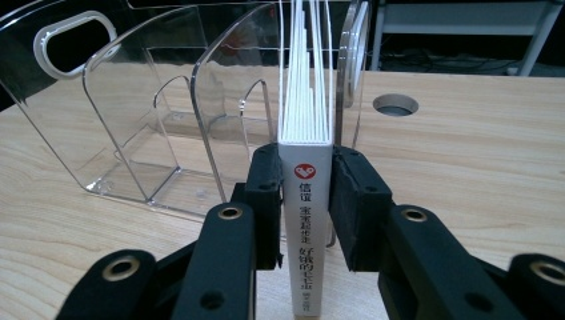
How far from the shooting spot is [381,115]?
1.046 feet

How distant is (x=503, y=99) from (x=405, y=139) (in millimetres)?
136

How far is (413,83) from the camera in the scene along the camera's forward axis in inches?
14.32

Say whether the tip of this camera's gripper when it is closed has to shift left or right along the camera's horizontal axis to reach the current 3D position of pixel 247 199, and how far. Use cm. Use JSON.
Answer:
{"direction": "left", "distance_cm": 1.8}

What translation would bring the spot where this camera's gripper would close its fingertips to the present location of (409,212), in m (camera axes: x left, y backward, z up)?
(-0.023, 0.040, -0.007)

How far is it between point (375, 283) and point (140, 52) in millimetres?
232

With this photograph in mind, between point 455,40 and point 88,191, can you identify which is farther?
point 455,40

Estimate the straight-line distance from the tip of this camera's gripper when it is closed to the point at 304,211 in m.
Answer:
0.017

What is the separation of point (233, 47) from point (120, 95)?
3.49 inches

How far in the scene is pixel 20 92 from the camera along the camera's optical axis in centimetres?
21.0

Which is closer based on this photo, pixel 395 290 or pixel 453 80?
pixel 395 290

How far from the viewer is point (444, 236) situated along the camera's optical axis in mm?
63

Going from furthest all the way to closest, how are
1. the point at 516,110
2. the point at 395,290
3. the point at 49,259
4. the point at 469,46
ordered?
1. the point at 469,46
2. the point at 516,110
3. the point at 49,259
4. the point at 395,290

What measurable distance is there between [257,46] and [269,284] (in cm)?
17.4

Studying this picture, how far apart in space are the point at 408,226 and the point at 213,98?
0.448 ft

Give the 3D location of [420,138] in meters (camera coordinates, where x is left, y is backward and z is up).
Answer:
(-0.136, -0.284, 0.021)

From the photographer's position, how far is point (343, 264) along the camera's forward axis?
19.4cm

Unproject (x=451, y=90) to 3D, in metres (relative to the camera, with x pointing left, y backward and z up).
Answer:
(-0.202, -0.344, 0.083)

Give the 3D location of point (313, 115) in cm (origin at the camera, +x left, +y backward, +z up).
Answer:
(-1.0, -9.5, 1.5)

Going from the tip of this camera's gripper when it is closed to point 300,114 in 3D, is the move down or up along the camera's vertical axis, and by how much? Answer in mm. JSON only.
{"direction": "up", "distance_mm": 22}

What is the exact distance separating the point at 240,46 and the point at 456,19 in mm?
1673

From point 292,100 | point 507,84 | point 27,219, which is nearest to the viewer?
point 292,100

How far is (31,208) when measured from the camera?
26.7 cm

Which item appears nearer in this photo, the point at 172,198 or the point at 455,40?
the point at 172,198

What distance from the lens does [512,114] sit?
29.7cm

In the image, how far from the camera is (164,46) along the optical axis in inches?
9.48

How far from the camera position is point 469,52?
181.9cm
